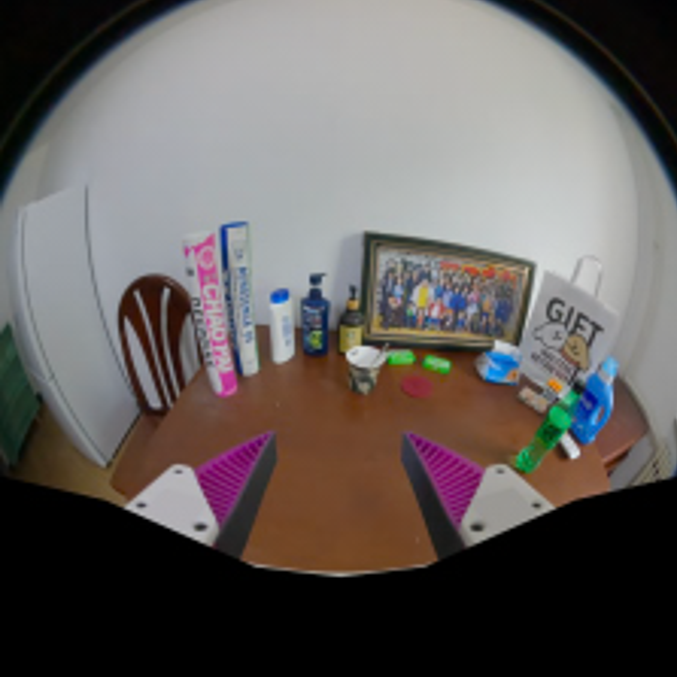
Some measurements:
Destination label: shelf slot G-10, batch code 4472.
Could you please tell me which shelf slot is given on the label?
The shelf slot on the label is G-10.
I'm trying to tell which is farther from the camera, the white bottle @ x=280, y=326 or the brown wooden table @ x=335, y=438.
white bottle
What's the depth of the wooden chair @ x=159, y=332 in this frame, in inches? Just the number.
32
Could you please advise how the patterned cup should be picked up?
Gently by its sides, kept upright.
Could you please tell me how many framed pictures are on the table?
There is one framed picture on the table.
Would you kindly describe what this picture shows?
A two-fingered gripper faces a brown table holding bottles, tall tubes, a patterned cup, a framed group photo and a bag, with a white wall behind.
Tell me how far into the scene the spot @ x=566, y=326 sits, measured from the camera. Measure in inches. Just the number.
23
